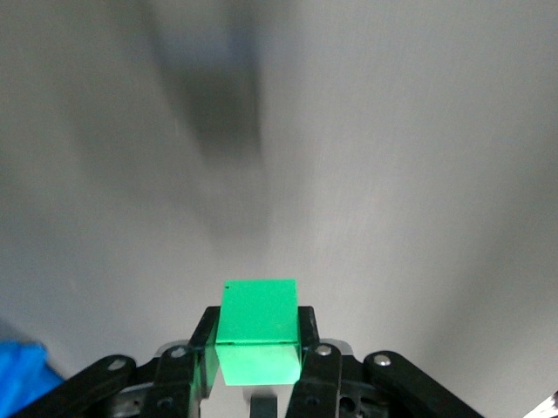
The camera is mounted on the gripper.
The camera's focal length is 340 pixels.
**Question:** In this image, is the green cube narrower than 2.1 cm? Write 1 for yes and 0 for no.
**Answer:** 0

